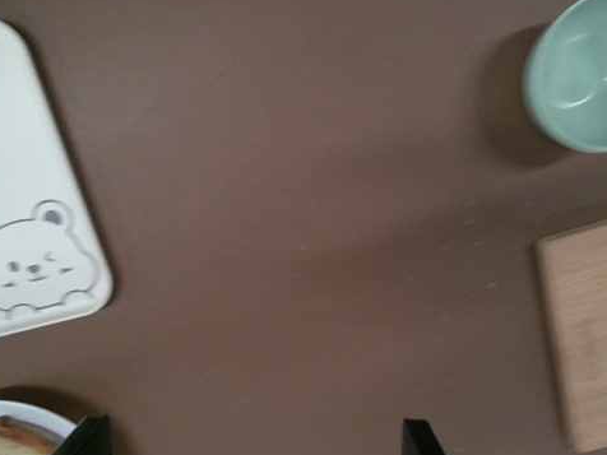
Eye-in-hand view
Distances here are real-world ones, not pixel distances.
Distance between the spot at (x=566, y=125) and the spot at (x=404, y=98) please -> ~5 inches
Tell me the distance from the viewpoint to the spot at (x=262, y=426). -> ~20 inches
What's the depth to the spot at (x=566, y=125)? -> ~17 inches
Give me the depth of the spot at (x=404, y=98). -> ~17 inches
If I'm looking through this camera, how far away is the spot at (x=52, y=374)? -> ~19 inches
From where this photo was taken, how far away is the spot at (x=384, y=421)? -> ~20 inches
